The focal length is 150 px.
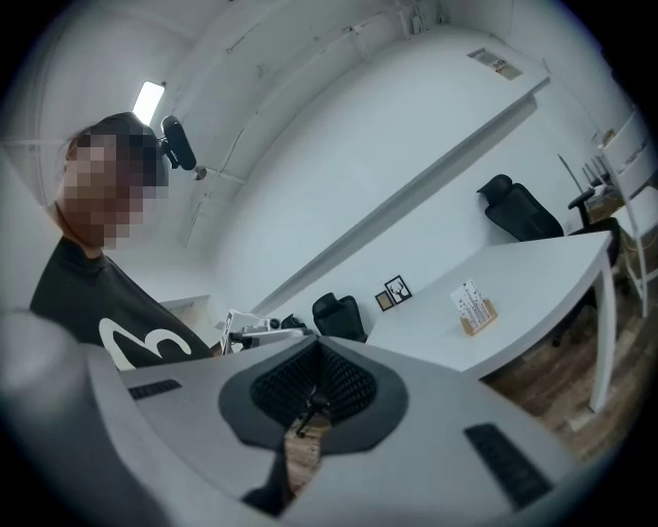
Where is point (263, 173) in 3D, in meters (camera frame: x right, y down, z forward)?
(-0.757, -1.050, 1.630)

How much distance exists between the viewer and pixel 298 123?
1376mm

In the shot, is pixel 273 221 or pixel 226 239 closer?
pixel 273 221

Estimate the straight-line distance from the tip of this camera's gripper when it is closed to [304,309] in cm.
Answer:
152.0

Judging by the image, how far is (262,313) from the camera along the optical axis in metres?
1.864

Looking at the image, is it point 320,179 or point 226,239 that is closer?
point 320,179

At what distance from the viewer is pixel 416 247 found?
1071mm

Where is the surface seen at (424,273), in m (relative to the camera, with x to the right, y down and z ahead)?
(0.720, 0.085, 1.051)

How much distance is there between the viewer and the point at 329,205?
1.258m

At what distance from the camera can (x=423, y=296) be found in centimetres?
88.2

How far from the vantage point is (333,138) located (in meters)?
1.204

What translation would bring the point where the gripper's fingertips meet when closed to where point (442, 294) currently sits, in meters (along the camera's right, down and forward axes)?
(0.614, 0.121, 0.597)

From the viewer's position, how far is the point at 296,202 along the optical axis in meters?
1.413

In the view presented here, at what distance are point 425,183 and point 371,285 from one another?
35.91 inches

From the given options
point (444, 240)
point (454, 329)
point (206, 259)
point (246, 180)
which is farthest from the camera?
point (206, 259)

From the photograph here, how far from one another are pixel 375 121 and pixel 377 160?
0.391 metres

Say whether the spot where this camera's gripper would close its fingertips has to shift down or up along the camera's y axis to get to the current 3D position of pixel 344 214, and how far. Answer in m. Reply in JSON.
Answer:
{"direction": "up", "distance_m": 0.428}

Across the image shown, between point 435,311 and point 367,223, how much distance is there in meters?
0.824

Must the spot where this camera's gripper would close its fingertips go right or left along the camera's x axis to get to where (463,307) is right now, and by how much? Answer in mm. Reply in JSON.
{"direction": "right", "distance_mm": 377}

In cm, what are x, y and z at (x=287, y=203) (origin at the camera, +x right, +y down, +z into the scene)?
(-39.8, -58.2, 146.6)

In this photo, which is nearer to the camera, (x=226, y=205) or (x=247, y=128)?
(x=247, y=128)

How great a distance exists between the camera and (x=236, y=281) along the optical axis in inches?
76.29

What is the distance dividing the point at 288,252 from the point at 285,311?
679mm

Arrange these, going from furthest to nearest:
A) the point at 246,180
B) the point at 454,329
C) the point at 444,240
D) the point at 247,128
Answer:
the point at 246,180 > the point at 247,128 > the point at 444,240 > the point at 454,329

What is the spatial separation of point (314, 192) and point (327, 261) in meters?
0.635

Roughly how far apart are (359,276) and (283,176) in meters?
1.270

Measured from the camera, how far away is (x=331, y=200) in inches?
49.13
